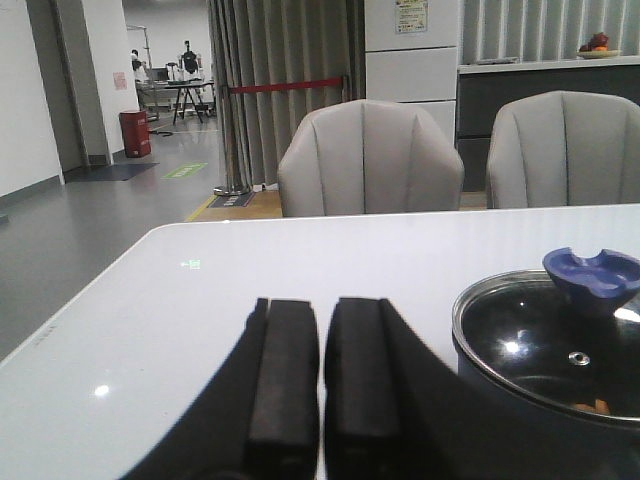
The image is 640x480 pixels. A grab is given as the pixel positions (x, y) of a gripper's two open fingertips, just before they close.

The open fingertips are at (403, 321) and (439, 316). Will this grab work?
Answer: No

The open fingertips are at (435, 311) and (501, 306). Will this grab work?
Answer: Yes

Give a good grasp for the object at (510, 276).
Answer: [[441, 322], [481, 320]]

